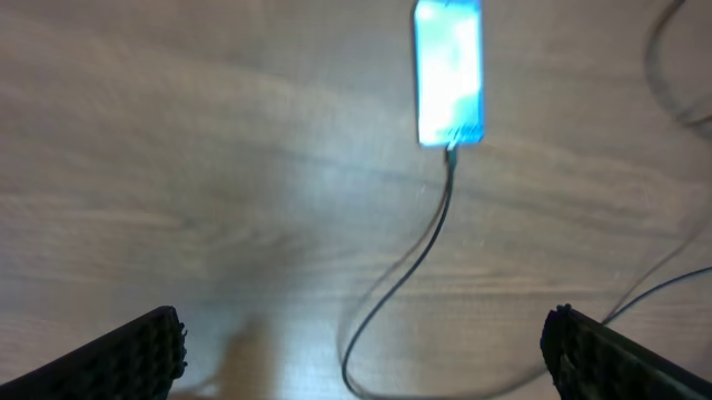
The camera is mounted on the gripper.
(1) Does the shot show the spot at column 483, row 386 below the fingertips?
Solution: Yes.
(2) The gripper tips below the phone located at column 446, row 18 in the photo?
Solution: Yes.
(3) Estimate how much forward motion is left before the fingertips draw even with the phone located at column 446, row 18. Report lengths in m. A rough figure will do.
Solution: Around 0.37 meters to go.
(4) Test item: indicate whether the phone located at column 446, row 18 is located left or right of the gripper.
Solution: Confirmed: right.
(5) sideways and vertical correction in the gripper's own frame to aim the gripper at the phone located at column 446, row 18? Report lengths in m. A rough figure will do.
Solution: Shift 0.10 meters to the right and 0.08 meters up.
